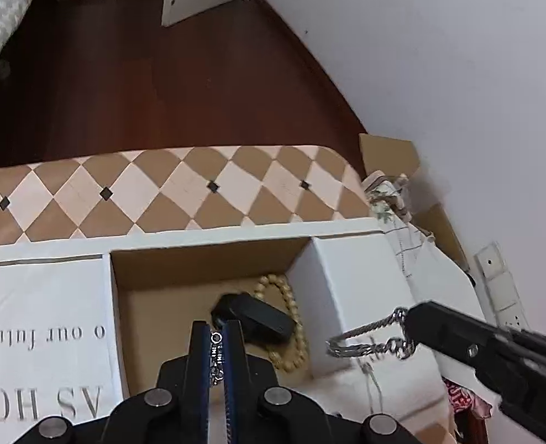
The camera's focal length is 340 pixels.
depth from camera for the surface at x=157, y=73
47.1 in
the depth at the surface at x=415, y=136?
40.4 in
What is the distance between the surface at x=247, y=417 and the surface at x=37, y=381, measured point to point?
9.9 in
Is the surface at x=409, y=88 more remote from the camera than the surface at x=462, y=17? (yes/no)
Yes
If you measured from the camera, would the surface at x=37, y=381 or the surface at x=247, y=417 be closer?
The surface at x=247, y=417
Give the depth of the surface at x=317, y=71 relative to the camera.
58.2 in
